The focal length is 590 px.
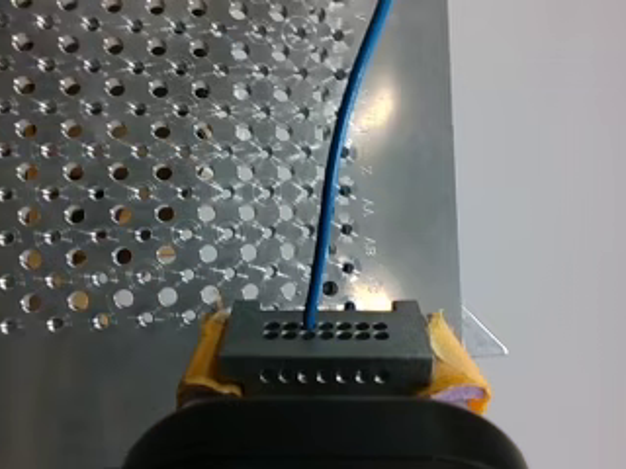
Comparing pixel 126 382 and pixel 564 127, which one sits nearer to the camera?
pixel 126 382

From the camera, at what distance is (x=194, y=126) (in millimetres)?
290

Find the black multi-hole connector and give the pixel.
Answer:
(321, 348)

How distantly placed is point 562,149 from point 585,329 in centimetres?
11.0

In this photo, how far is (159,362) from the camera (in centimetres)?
28.0

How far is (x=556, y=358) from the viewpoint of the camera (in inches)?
13.85

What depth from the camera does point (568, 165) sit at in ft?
1.178

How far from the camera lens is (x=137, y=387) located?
0.277 metres

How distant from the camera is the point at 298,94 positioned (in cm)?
30.1

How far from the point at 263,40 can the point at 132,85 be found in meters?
0.068

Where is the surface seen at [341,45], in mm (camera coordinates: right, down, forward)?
(15, -97, 307)

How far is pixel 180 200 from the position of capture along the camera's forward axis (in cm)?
28.7

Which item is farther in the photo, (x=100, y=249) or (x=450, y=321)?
(x=450, y=321)

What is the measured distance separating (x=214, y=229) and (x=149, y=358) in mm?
69

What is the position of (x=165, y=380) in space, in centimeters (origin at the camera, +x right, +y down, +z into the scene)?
(-7.0, 6.9, 28.0)

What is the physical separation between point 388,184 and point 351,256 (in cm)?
4.3

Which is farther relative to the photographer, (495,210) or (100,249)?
(495,210)

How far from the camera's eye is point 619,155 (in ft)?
1.205
